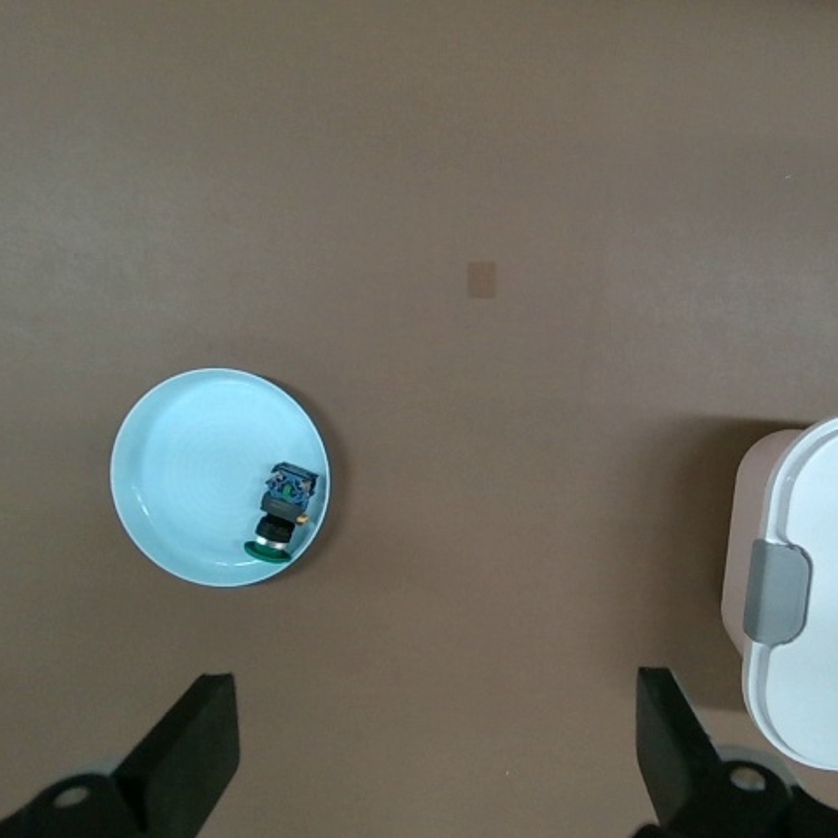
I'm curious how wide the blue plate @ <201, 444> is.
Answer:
18.4 cm
